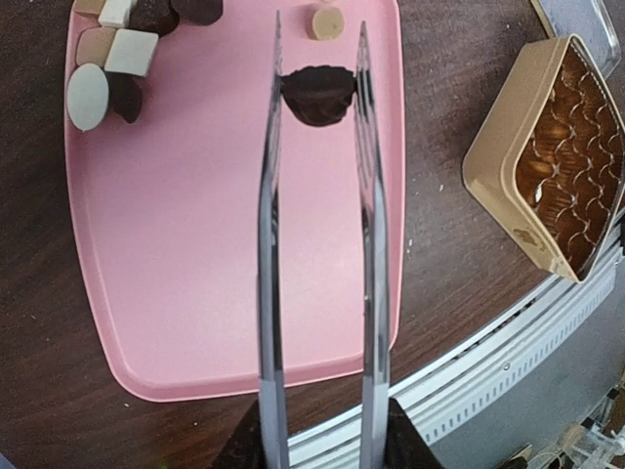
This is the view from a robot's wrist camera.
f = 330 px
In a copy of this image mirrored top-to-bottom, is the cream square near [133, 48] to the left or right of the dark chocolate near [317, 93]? left
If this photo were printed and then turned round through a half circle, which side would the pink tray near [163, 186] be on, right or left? right
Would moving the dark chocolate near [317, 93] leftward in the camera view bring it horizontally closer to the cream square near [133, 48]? yes
